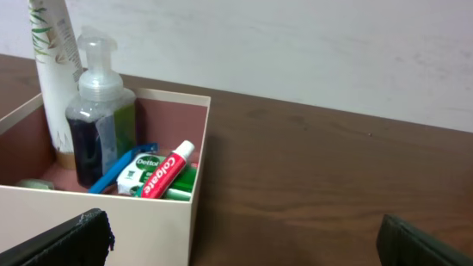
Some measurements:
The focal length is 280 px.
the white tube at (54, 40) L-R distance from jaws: Left: 17.4 cm
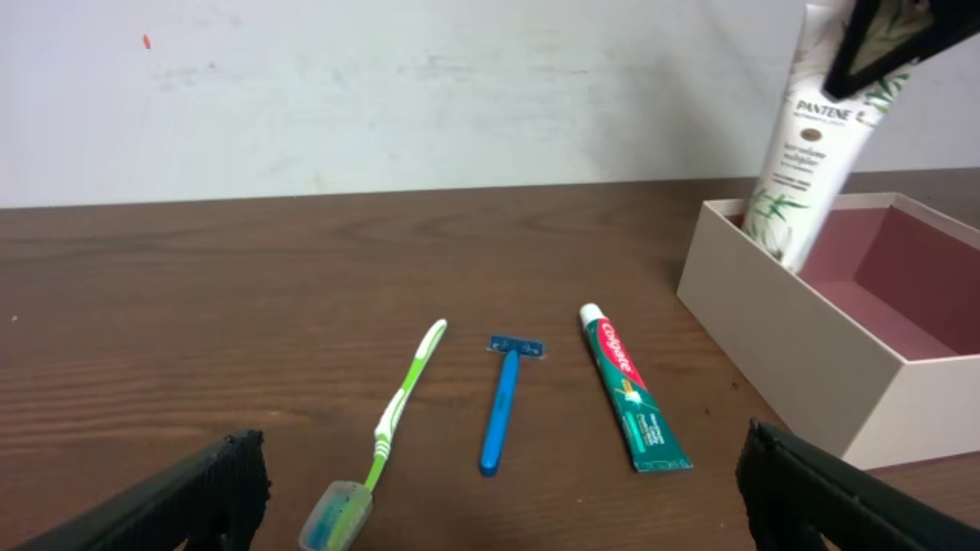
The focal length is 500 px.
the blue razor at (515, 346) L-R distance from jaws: Right: 1.5 cm
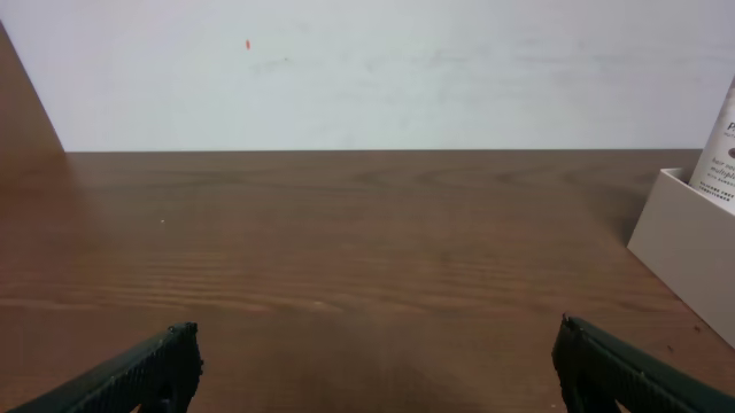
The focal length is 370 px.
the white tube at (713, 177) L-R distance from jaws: Right: 27.4 cm
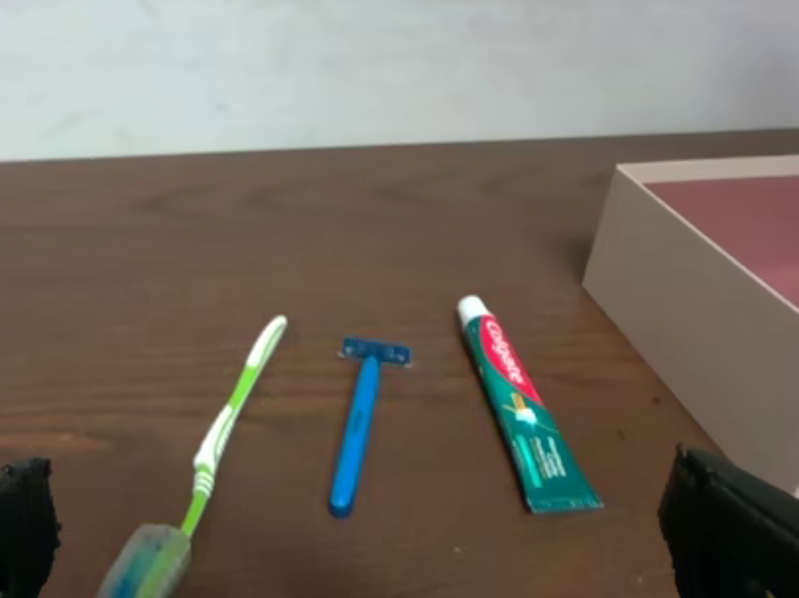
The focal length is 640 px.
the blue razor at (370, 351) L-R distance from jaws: Right: 1.3 cm
